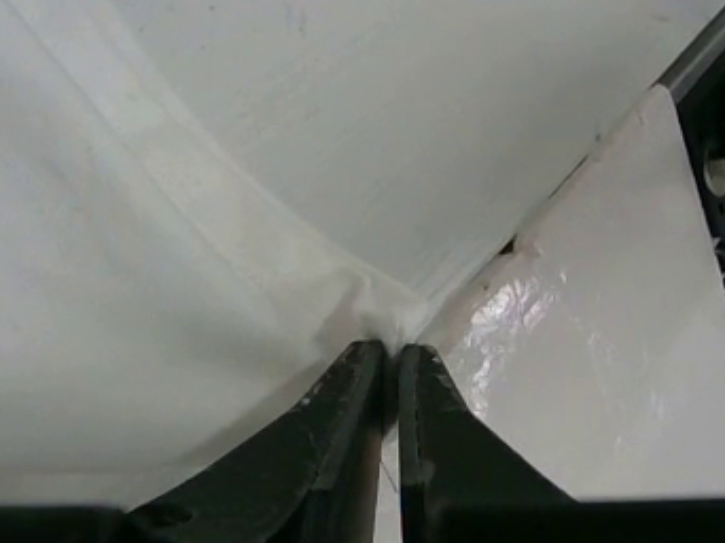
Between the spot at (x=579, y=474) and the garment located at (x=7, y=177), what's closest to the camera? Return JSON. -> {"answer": "garment located at (x=7, y=177)"}
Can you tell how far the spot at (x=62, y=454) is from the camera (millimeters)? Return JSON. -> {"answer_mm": 169}
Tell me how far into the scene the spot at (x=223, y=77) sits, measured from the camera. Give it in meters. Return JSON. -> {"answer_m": 0.199}
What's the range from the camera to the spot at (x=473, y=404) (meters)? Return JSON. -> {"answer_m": 0.257}
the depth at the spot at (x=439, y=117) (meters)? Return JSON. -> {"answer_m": 0.258}
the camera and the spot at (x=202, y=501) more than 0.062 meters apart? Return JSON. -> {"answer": true}
